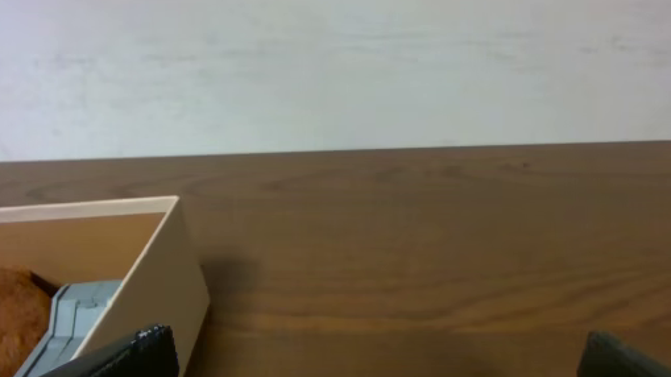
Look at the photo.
[INFO] TCP advance needed to reach the brown plush at <1, 305>: 13.0 cm
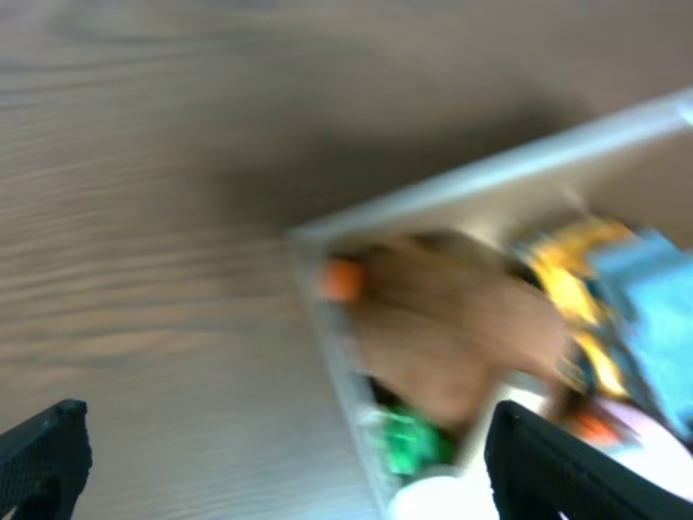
[INFO] TCP advance needed to reach the container at <641, 166>: 15.9 cm
